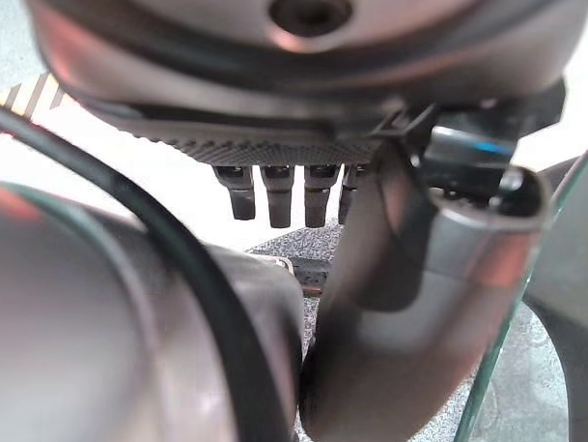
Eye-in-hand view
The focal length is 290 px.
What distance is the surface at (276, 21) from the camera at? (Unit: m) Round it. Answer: It's 0.05 m away.
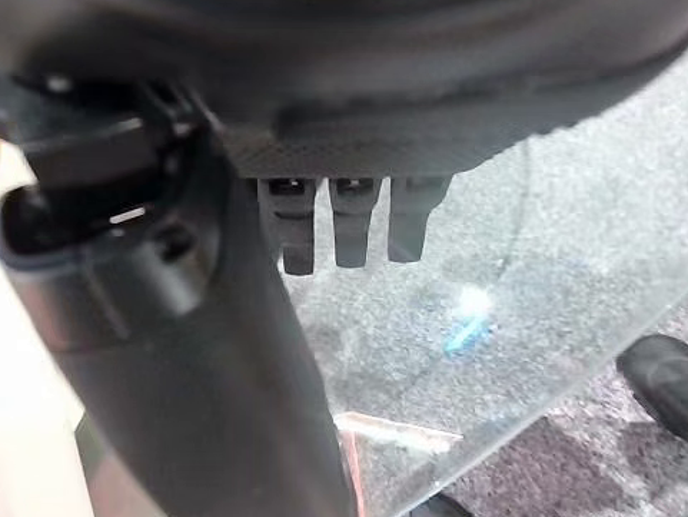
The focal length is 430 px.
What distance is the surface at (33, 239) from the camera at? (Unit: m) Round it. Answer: It's 0.06 m away.
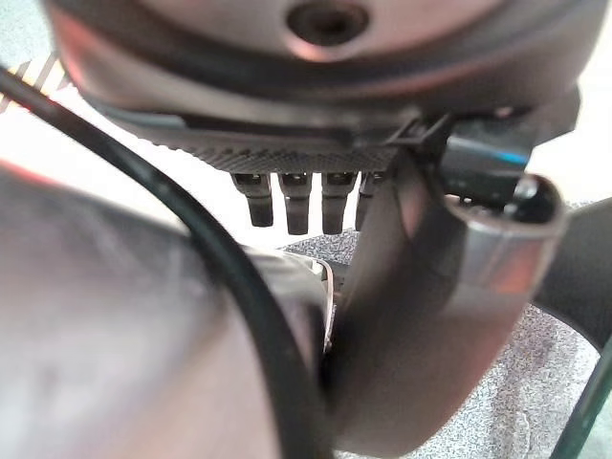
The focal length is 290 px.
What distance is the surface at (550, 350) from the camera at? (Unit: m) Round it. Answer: It's 0.50 m away.
